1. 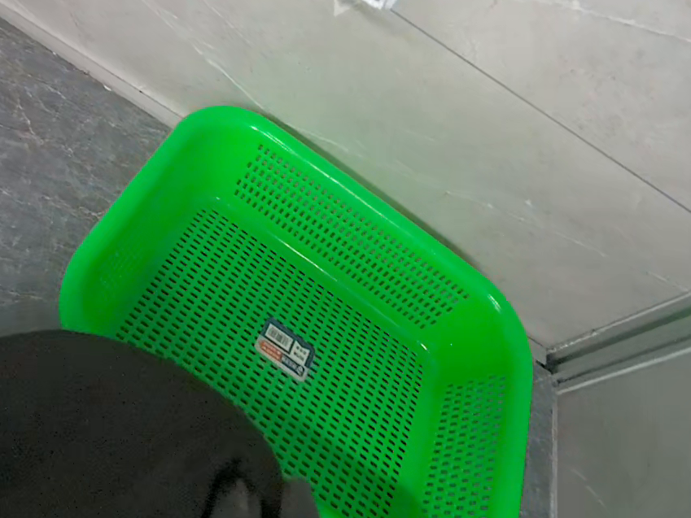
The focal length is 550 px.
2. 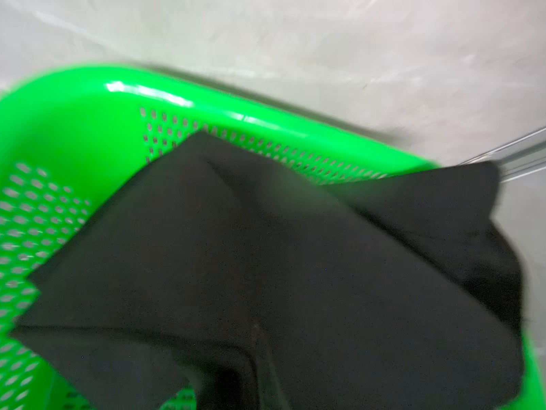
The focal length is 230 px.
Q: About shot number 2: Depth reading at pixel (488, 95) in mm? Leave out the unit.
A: 233
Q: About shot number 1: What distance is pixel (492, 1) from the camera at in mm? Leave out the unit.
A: 405
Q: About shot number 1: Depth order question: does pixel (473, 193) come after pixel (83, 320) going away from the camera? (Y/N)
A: Y.
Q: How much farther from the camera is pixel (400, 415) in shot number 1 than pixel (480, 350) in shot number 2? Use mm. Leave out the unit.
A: 389
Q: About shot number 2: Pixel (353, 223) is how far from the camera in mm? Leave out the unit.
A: 151
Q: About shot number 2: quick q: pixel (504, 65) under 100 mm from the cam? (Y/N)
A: N.
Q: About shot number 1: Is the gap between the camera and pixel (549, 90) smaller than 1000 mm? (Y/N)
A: Y.
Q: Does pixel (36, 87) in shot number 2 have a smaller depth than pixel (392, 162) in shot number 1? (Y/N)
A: Y.
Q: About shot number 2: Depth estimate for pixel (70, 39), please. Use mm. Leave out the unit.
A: 146
